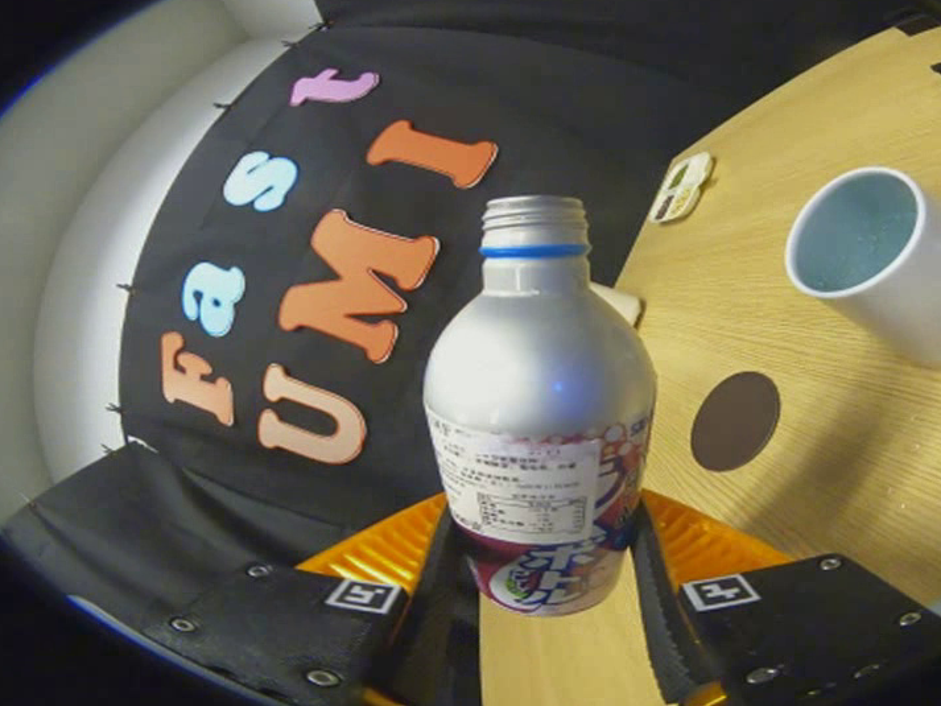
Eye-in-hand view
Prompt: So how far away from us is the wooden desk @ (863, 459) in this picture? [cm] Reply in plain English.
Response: Approximately 13.9 centimeters.

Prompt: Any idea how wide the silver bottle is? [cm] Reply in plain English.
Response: Roughly 5.6 centimeters.

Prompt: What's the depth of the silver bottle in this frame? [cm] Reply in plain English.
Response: Maybe 9.0 centimeters.

